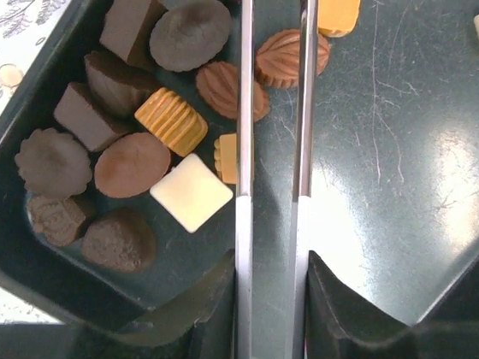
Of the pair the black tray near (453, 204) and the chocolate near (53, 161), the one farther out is the black tray.
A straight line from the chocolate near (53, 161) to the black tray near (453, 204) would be 7.7 in long.
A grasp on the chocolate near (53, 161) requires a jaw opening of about 1.2 in.
